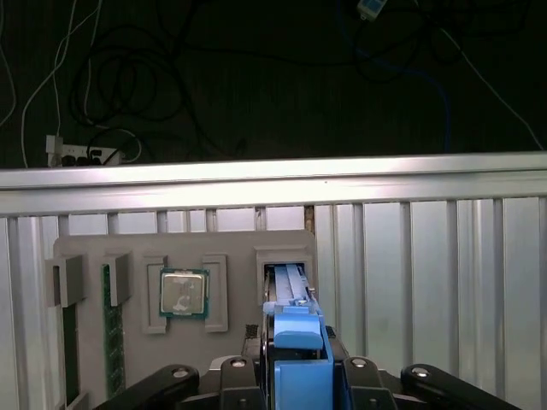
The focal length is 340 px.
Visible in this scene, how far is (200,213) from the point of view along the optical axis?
0.900ft

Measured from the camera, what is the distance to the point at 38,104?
108.7 centimetres

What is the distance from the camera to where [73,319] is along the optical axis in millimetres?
260

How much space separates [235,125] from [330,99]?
0.317 meters

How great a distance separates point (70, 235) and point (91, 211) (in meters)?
0.024

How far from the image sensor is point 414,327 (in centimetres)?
28.3

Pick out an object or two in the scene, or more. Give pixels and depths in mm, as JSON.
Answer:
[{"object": "grey moulded tray", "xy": [231, 243], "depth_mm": 269}, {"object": "flat dark blue-railed disk", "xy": [295, 329], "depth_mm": 129}]

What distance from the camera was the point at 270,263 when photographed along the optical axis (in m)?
0.234

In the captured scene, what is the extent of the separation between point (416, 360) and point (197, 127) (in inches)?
37.79

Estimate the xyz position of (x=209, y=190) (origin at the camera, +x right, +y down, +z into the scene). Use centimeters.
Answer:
(-5.2, -1.6, 27.4)

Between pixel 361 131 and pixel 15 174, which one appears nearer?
pixel 15 174

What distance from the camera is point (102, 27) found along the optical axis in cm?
107.2

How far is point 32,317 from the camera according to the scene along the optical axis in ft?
0.891

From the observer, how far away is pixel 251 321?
10.57 inches

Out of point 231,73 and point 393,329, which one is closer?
point 393,329

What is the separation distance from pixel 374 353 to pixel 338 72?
990 mm

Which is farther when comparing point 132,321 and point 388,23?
point 388,23

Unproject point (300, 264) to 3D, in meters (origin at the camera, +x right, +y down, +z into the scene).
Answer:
(0.019, 0.039, 0.238)
